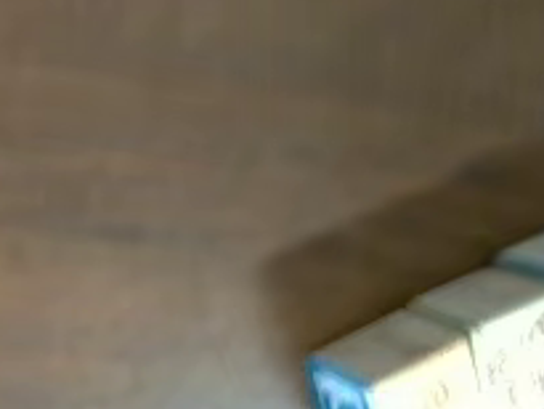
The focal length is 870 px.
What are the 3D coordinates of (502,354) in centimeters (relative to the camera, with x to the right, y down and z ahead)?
(5.5, 3.6, 20.9)

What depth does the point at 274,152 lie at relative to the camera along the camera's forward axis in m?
0.207

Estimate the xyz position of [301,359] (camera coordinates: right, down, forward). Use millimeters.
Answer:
(7, 39, 215)

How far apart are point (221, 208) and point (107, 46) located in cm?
4.5

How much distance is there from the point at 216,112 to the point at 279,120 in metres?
0.016

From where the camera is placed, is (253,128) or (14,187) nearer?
(14,187)

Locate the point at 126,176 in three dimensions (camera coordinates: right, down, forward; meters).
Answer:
(-0.033, -0.006, 0.190)

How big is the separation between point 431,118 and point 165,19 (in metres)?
0.074

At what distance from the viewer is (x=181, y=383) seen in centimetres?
20.1

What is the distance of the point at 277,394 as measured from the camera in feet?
0.697

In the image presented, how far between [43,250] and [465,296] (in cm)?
10.8

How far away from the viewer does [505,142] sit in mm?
237

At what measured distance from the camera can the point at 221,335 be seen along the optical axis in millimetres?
204

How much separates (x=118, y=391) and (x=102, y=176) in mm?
49

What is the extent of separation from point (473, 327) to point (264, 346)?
0.165 feet

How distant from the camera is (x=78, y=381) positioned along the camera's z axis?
0.622 feet

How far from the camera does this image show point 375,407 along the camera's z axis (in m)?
0.195

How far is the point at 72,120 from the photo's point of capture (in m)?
0.184

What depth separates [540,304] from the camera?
0.695 feet
